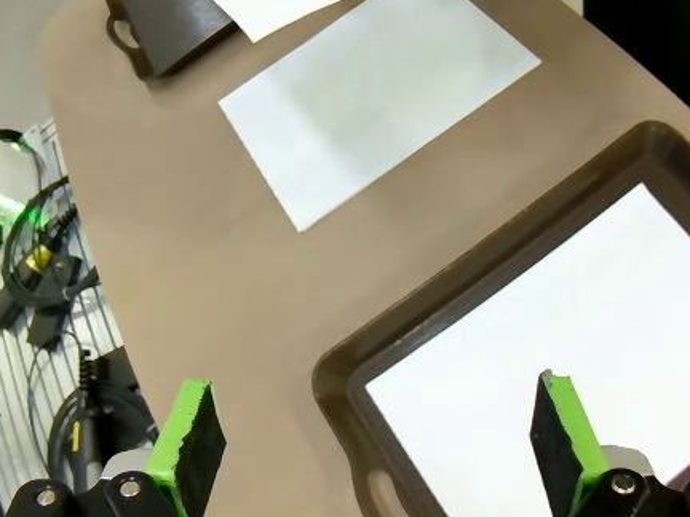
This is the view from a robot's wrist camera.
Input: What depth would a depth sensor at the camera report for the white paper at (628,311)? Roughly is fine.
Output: 17 in
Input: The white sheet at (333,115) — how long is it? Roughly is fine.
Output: 12 in
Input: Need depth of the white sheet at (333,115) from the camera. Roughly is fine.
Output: 24 in
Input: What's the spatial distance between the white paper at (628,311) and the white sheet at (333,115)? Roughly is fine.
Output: 14 in
